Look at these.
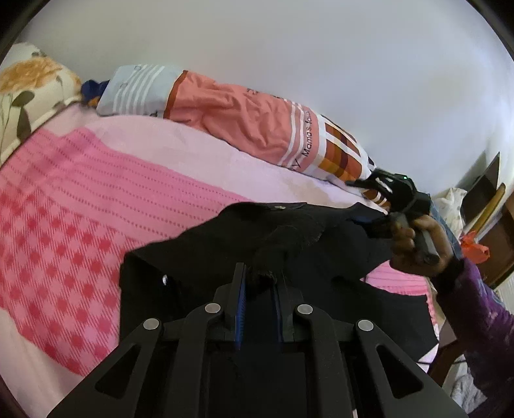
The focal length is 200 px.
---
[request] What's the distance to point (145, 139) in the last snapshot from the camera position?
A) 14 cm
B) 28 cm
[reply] B
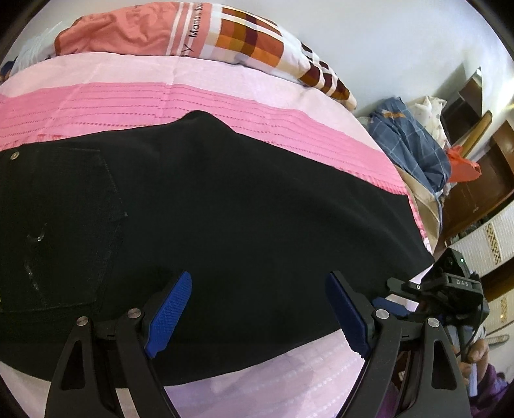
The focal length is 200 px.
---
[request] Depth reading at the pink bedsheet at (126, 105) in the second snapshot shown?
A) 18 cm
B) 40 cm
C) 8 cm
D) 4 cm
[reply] A
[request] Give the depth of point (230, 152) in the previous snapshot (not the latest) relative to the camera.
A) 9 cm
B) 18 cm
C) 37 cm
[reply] C
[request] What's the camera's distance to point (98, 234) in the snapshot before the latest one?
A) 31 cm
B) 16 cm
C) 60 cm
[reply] B
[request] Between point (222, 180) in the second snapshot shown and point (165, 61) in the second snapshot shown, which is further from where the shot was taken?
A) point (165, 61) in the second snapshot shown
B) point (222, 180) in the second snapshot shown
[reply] A
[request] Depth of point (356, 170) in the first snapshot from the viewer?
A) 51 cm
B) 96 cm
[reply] A
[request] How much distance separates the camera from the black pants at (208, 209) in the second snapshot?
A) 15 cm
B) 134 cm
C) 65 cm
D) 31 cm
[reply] A
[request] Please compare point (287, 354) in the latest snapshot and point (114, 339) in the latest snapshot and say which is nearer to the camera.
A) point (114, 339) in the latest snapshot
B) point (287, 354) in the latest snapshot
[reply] A
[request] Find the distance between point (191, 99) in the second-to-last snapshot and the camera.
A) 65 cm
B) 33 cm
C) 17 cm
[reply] B
